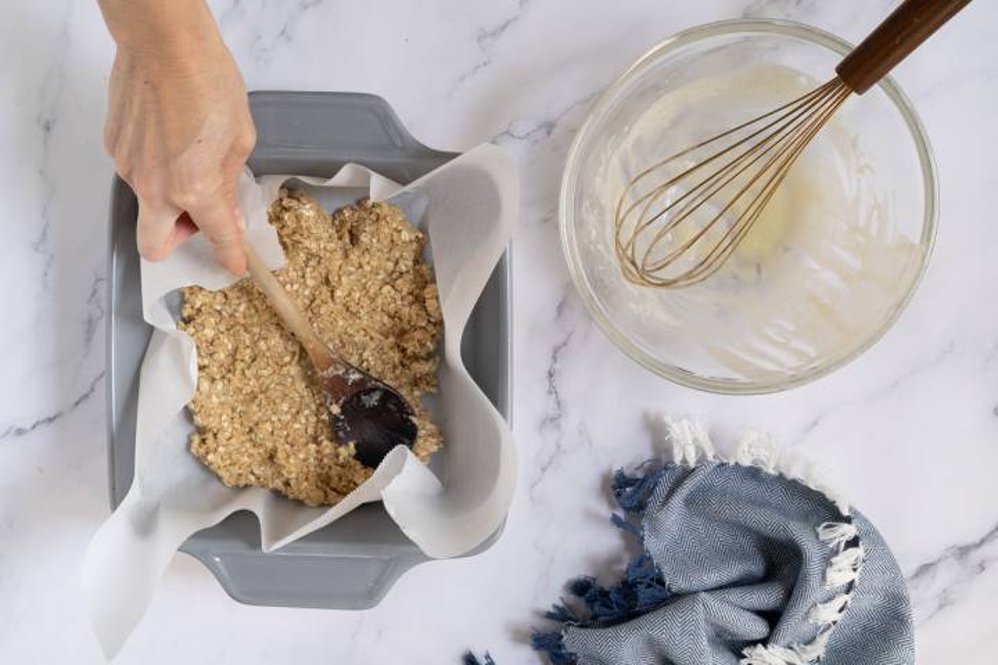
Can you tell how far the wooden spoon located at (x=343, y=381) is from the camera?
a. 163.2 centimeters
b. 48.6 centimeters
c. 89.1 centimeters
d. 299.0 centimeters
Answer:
c
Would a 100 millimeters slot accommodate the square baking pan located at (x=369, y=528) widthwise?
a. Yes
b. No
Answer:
b
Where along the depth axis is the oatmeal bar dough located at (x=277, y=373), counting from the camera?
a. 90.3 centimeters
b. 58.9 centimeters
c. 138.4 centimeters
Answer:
a
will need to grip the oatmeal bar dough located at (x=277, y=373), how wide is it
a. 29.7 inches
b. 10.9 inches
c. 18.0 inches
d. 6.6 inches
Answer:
d
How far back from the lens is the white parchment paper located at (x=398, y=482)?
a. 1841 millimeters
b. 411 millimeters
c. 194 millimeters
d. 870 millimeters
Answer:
d
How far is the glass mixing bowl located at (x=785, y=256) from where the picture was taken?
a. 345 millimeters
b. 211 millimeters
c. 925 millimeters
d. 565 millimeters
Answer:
c
